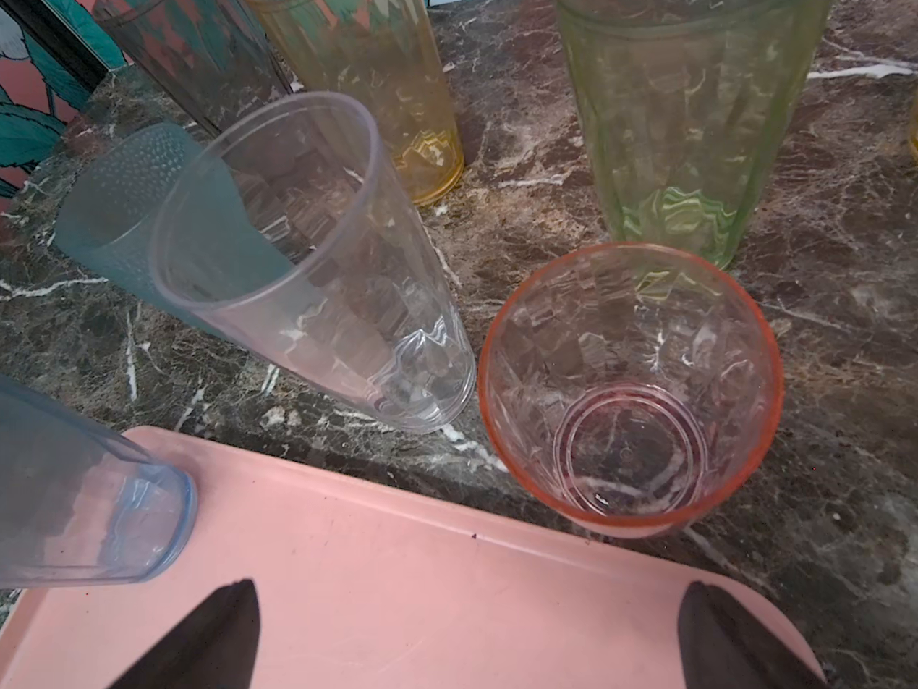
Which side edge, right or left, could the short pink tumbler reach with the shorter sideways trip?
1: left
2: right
2: right
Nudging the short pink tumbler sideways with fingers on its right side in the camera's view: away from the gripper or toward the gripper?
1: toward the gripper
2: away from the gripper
1: toward the gripper
